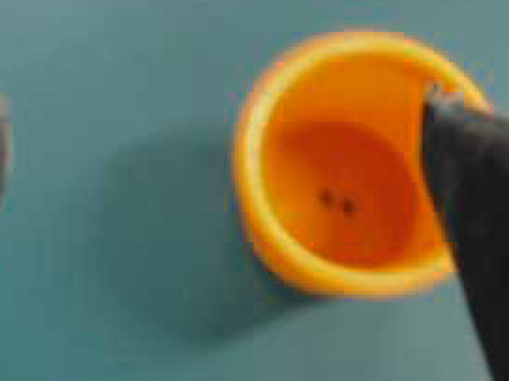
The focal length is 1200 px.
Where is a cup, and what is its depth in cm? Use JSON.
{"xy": [342, 169], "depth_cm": 31.5}
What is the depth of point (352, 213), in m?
0.312
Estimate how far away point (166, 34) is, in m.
0.343
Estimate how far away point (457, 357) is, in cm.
31.5
